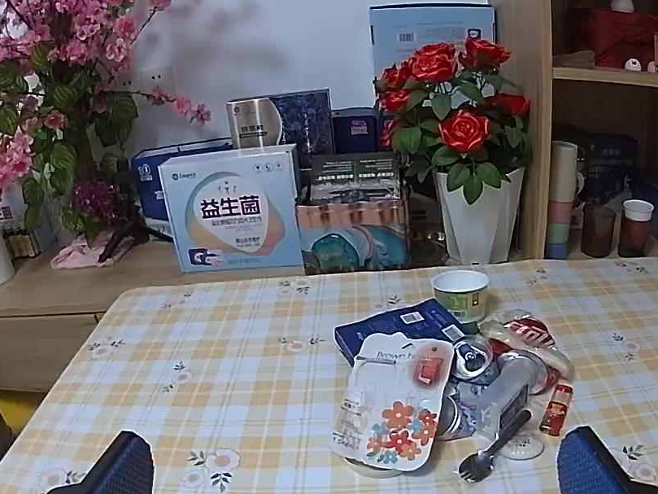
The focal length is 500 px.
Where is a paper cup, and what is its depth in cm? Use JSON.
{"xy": [462, 291], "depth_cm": 68.5}
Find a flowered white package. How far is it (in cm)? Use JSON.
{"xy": [393, 404], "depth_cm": 52.2}
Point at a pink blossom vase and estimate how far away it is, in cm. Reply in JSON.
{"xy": [54, 17], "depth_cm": 80.4}
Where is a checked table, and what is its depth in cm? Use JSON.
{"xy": [233, 367], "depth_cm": 67.3}
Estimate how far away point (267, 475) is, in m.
0.497
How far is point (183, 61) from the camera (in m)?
1.089
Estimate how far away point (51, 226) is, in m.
1.232
